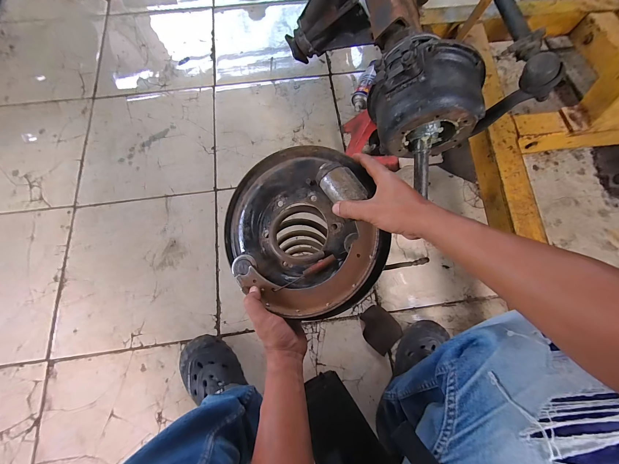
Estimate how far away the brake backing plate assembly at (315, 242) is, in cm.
40.6
